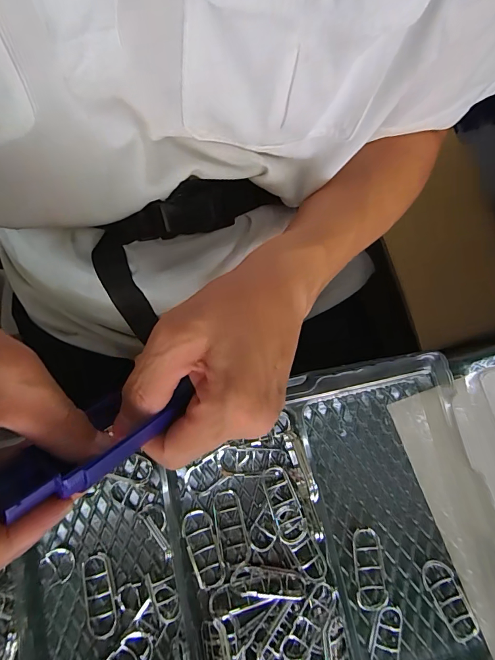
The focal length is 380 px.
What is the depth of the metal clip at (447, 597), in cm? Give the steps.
Endpoints: (429, 560), (469, 641)
Actual size: about 6.5 cm
Apparent size = sqrt((469 - 429)^2 + (641 - 560)^2) = 90 px
Depth = focal length * actual size / apparent size = 380 * 6.5 / 90 = 27.4 cm
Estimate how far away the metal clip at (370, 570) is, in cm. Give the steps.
Endpoints: (366, 528), (372, 611)
Actual size: about 6.1 cm
Apparent size = sqrt((372 - 366)^2 + (611 - 528)^2) = 83 px
Depth = focal length * actual size / apparent size = 380 * 6.1 / 83 = 27.9 cm
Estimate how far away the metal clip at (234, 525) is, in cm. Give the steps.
Endpoints: (223, 491), (239, 565)
Actual size: about 5.5 cm
Apparent size = sqrt((239 - 223)^2 + (565 - 491)^2) = 76 px
Depth = focal length * actual size / apparent size = 380 * 5.5 / 76 = 27.5 cm
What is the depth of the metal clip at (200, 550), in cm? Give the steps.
Endpoints: (192, 510), (216, 587)
Actual size: about 5.8 cm
Apparent size = sqrt((216 - 192)^2 + (587 - 510)^2) = 81 px
Depth = focal length * actual size / apparent size = 380 * 5.8 / 81 = 27.2 cm
